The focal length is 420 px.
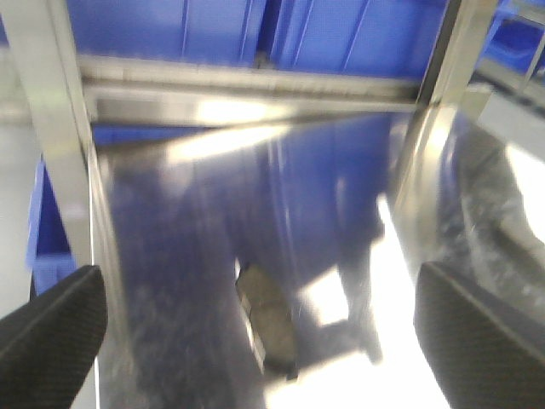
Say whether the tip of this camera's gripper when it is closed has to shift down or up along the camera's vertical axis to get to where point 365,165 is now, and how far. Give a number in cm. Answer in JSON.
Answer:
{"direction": "up", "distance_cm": 5.8}

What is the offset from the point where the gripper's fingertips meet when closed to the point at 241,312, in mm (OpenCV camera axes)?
(-18, 80, 246)

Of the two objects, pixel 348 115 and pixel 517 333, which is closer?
pixel 517 333

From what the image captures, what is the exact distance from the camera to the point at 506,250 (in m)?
0.461

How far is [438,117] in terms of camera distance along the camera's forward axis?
720 mm

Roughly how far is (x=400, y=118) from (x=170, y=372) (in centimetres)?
55.0

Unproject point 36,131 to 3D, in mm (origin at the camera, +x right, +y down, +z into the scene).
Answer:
(-287, -69, 539)

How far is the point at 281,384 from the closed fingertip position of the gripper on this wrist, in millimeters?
231

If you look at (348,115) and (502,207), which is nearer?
(502,207)

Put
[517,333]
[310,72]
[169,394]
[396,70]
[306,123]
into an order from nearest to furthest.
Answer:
[517,333] → [169,394] → [306,123] → [310,72] → [396,70]

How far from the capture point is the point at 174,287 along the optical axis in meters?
0.386

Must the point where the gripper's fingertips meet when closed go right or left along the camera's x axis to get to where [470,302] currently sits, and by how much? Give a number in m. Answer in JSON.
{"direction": "right", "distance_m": 0.046}

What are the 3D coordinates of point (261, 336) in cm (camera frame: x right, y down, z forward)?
(0.0, 12.1, 33.8)

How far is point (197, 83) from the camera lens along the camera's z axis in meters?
0.635

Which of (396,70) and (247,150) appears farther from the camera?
(396,70)

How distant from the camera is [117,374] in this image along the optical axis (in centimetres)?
31.7

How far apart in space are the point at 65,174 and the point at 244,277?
1.102ft

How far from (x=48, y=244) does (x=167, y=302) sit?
1.996 ft

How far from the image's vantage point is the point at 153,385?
12.27 inches

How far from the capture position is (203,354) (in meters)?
0.333

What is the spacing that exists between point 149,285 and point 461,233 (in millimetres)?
344

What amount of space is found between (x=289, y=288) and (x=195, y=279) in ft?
0.290

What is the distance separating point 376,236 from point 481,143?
1.026 ft

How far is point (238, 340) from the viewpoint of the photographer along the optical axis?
345 mm

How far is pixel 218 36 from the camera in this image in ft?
2.271

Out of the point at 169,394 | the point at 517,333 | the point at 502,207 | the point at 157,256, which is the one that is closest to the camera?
the point at 517,333

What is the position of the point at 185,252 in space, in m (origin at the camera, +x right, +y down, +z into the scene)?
(-0.077, 0.067, 0.423)
